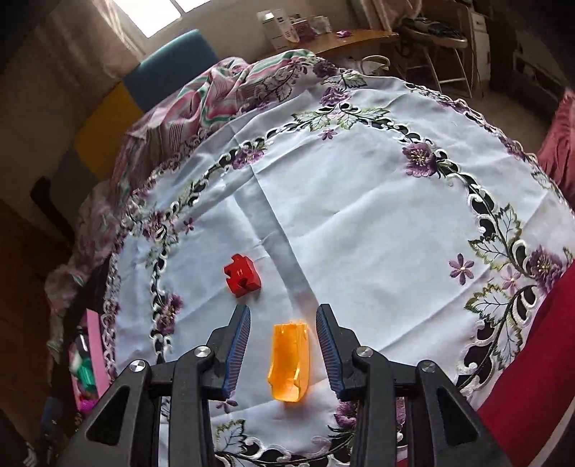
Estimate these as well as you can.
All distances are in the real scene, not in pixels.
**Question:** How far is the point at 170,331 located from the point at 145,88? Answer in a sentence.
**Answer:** The actual distance between the point at 170,331 and the point at 145,88 is close to 92.9 cm.

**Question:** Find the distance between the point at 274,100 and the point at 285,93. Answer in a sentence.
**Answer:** Taking depth into account, the point at 274,100 and the point at 285,93 are 2.8 cm apart.

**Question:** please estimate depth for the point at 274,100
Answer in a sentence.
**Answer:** From where the picture was taken, the point at 274,100 is about 39.1 cm away.

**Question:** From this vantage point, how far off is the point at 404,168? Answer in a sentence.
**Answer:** The distance between the lens and the point at 404,168 is 22.8 cm.

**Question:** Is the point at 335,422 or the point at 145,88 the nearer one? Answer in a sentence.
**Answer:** Of the point at 145,88 and the point at 335,422, the one nearer the lens is the point at 335,422.

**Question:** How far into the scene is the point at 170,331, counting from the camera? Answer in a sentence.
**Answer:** In this image, the depth of the point at 170,331 is roughly 25.7 cm.

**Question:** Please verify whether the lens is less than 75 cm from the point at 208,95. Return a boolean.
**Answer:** true

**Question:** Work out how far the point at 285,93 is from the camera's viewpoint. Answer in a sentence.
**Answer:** The point at 285,93 appears at a camera distance of 38.2 cm.

